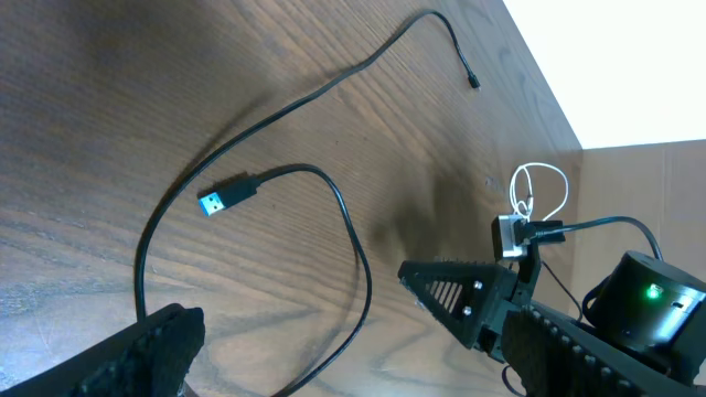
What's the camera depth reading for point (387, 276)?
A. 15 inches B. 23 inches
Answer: A.
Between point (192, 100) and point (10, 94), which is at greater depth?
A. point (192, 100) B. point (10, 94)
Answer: A.
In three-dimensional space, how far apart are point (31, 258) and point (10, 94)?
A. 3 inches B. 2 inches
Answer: A.
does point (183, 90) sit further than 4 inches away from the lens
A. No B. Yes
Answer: B.
